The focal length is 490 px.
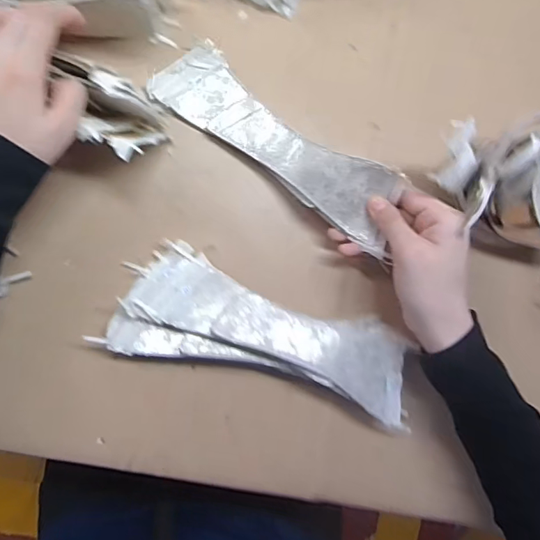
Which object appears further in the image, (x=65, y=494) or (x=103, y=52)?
(x=65, y=494)

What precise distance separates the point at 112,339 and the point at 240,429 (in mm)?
128

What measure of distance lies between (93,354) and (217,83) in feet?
0.791

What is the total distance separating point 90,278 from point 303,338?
17.5 centimetres

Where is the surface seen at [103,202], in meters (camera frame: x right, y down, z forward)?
(-0.136, -0.055, 0.390)

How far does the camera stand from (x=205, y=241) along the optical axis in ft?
1.323

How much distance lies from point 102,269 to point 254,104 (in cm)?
18.2

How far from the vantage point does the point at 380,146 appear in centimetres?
43.3

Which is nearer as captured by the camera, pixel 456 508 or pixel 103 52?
pixel 103 52

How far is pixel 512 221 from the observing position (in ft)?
1.403

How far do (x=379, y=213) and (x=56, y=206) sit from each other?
25.3 cm

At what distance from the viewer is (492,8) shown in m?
0.471

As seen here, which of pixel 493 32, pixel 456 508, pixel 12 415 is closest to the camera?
pixel 12 415

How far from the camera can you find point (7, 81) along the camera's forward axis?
0.296 metres

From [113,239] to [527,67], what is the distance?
0.407 meters

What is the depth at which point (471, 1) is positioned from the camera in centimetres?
46.8

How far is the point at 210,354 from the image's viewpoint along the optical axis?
0.370 m

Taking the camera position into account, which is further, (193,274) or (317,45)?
(317,45)

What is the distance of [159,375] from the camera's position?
387 millimetres

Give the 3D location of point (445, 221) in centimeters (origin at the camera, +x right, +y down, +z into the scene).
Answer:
(12.4, -3.5, 35.8)

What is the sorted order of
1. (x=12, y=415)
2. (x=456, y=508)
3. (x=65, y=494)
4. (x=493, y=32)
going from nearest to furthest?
(x=12, y=415)
(x=456, y=508)
(x=493, y=32)
(x=65, y=494)

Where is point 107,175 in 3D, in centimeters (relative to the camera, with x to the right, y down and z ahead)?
(-13.2, -7.7, 39.0)

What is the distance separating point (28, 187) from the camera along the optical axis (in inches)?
12.70
